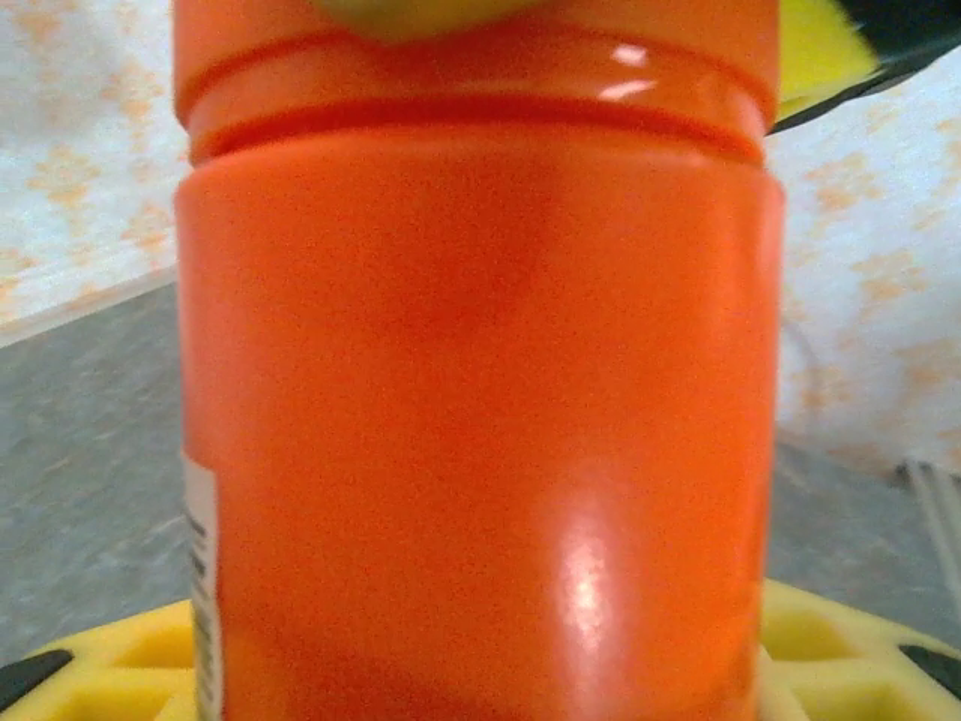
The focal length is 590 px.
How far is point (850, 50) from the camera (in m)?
0.069
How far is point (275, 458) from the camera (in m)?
0.048
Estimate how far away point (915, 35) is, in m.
0.070
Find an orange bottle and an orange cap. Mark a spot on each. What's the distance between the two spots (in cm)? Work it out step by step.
Orange bottle: pixel (478, 256), depth ≈ 4.3 cm
Orange cap: pixel (256, 60), depth ≈ 4.7 cm
Difference in the image plane ≈ 2.4 cm
Depth difference = 4.7 − 4.3 = 0.4 cm
Straight-line distance = √(difference in the image plane² + depth difference²) = √(2.4² + 0.4²) = 2.4 cm
